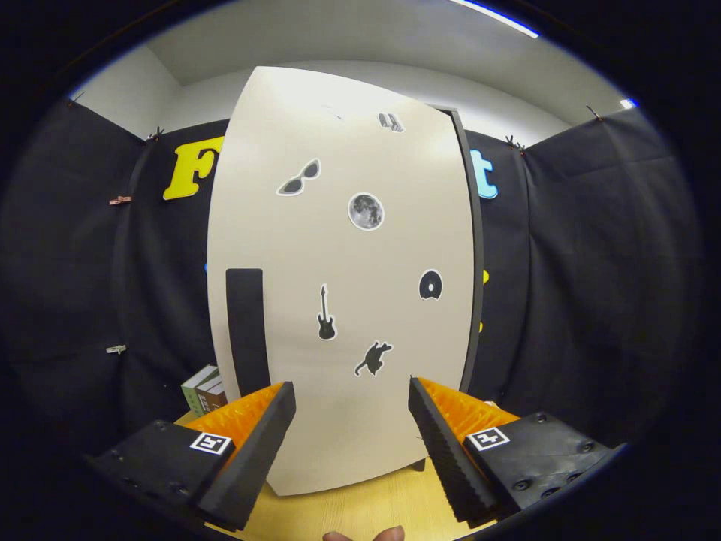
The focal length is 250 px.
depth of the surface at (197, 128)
68.9 cm

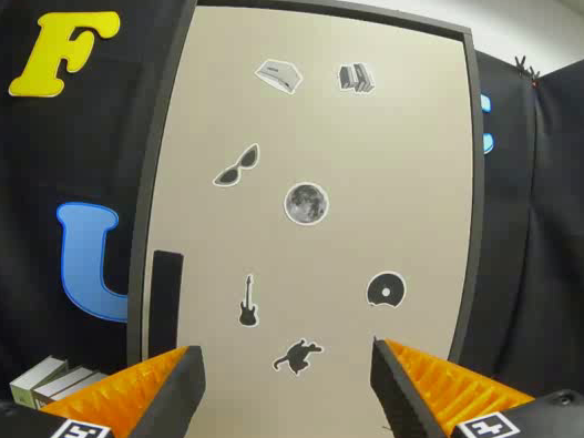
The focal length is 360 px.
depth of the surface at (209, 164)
36.4 cm

